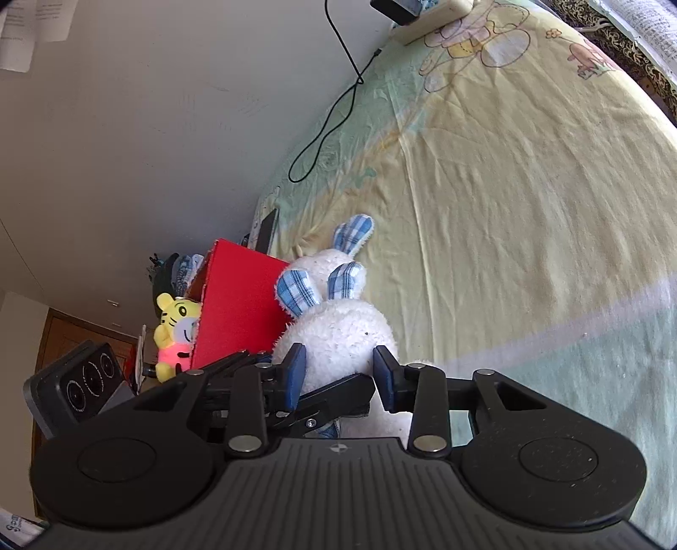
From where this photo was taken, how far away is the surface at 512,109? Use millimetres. 211 millimetres
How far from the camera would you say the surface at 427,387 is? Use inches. 3.2 inches
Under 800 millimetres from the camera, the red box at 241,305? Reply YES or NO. YES
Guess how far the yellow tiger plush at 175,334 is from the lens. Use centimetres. 50.7 centimetres
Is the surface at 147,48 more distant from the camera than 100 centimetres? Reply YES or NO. NO
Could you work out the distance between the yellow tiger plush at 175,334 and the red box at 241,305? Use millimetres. 219 millimetres
